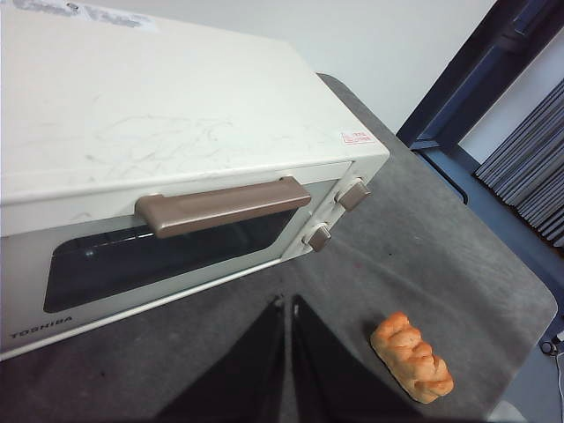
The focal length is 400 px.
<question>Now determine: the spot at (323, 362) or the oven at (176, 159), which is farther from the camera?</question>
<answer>The oven at (176, 159)</answer>
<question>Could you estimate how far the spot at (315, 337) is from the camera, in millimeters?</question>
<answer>92 mm</answer>
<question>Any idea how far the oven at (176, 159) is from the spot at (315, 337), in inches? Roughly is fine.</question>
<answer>7 in</answer>
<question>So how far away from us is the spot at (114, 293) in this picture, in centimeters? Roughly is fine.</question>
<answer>32 cm</answer>
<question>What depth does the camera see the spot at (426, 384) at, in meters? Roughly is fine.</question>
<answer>0.45 m</answer>
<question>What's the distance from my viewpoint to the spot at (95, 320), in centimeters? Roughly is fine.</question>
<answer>34 cm</answer>
